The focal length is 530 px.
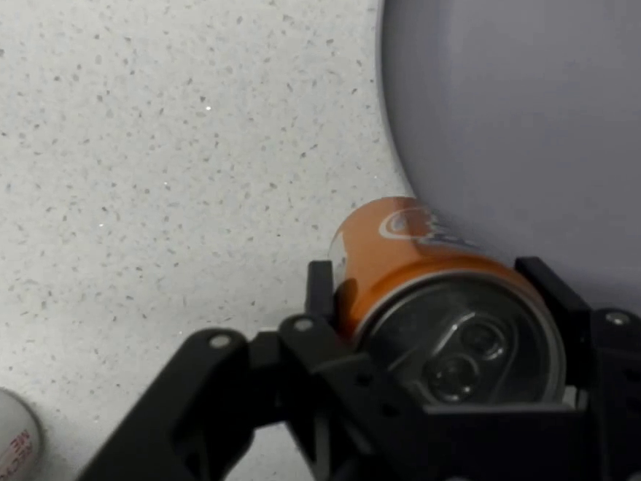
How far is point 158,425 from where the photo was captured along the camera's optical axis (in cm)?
9.3

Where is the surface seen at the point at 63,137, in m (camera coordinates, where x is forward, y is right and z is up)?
(0.241, -0.115, 0.046)

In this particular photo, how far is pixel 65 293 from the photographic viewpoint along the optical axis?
0.846ft

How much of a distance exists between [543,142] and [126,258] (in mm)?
200

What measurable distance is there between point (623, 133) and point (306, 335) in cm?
19.8

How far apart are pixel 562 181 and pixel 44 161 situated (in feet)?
0.775

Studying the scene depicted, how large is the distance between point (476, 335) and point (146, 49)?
0.605ft

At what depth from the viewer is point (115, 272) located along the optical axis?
25.6cm

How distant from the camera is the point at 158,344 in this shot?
0.265 meters

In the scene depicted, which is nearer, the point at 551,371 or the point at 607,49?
the point at 551,371

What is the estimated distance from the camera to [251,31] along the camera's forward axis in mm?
231

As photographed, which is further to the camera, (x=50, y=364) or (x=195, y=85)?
(x=50, y=364)

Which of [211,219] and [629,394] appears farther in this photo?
[211,219]

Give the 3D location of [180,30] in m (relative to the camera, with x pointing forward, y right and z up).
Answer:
(0.230, -0.060, 0.090)

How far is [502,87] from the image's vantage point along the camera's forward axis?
0.235 meters

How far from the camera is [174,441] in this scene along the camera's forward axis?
0.293 ft

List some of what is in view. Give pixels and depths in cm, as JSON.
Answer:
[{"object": "can", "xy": [377, 246], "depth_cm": 15.8}]

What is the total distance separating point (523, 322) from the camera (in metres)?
0.135
